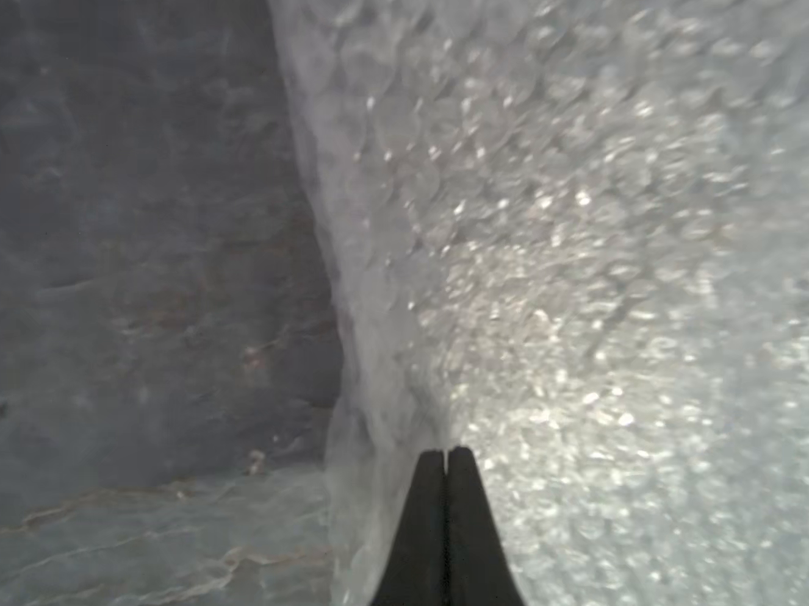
Please report the distance between the lens and the bubble wrap seen at <656, 105>. [cm]
8.3cm

In the gripper's frame of reference, is the bubble wrap seen at <656, 105> up or down from the jaws' axis, and how much, in cm?
Up: 7.3cm

Is the bubble wrap seen at <656, 105> sitting left or right of the fingertips?
Right

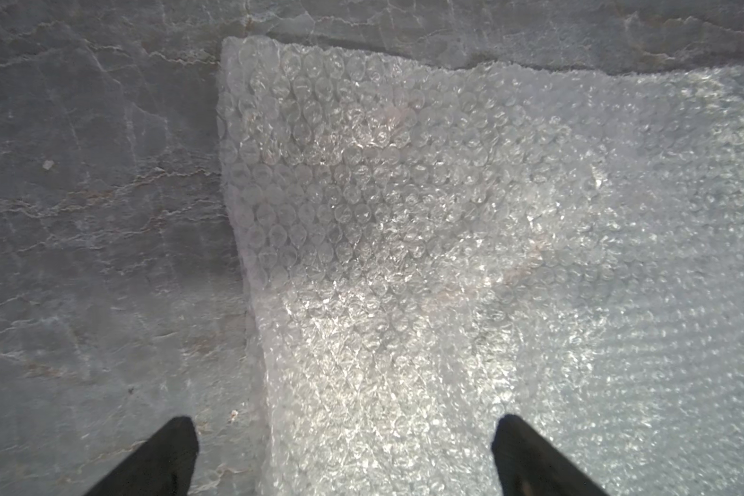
Please report the distance between the lens and the bubble wrap seen at <511, 236>. [cm]
18.7cm

In the gripper's frame of reference, is the bubble wrap seen at <511, 236> up or down from the jaws' axis, and how much, in cm?
Up: 1.3cm

Is the bubble wrap seen at <511, 236> sitting left or right of the fingertips?
Right

